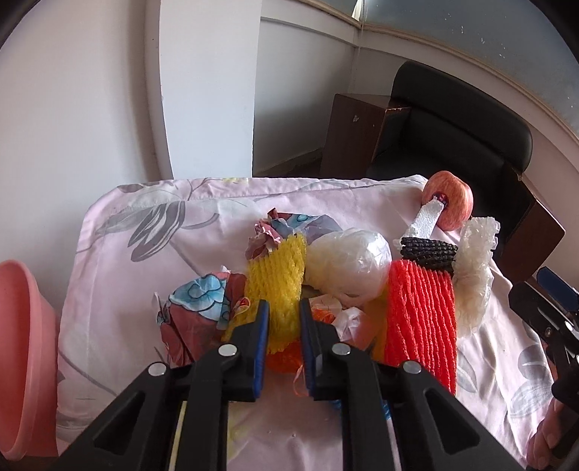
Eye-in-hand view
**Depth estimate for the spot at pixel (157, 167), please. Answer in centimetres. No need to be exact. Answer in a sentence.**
The spot at pixel (157, 167) sits 56 centimetres from the camera.

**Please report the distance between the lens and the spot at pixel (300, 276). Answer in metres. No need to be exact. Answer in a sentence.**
In camera coordinates, the spot at pixel (300, 276) has a depth of 0.14 metres.

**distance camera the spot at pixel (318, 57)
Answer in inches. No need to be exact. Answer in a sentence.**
The z-distance from the camera to the spot at pixel (318, 57) is 37 inches.

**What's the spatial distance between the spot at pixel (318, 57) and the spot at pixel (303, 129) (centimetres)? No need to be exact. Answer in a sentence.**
The distance from the spot at pixel (318, 57) to the spot at pixel (303, 129) is 44 centimetres.

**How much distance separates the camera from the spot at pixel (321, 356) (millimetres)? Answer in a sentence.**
In camera coordinates, the spot at pixel (321, 356) has a depth of 74 millimetres.

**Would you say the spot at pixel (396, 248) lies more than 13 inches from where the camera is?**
No.

